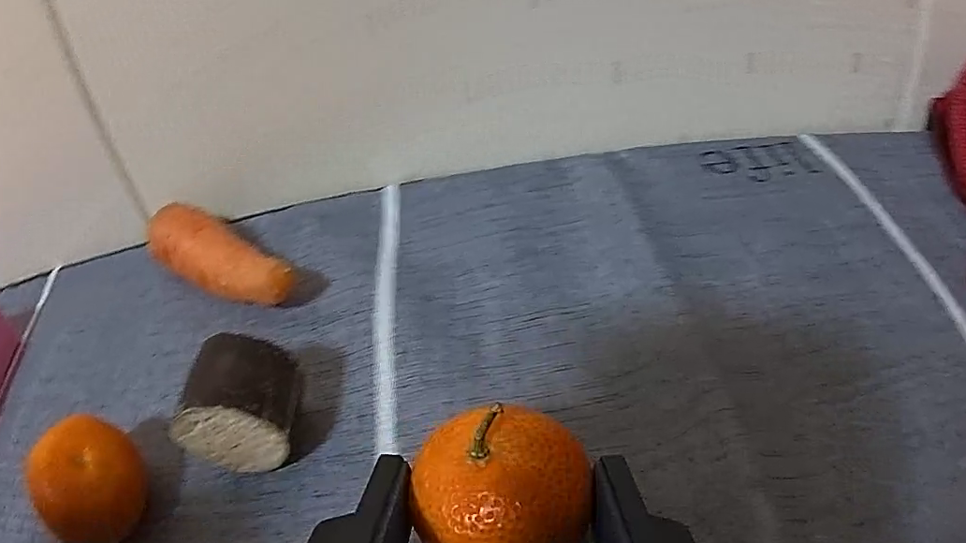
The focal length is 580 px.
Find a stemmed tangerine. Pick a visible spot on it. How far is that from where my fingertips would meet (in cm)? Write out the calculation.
Where the fingertips would meet: pixel (504, 474), depth: about 12.9 cm
Stemmed tangerine: pixel (492, 469), depth: about 10.4 cm
Forward = object depth - fingertip depth = 10.4 - 12.9 = -2.5 cm
Right of the fingertips: about -0.2 cm
Down from the fingertips: about -0.8 cm
Total distance = sqrt(forward^2 + right^2 + down^2) = sqrt((-2.5)^2 + (-0.2)^2 + (-0.8)^2) = 2.6 cm
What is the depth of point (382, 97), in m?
0.220
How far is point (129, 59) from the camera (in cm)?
18.7
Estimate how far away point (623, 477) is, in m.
0.109
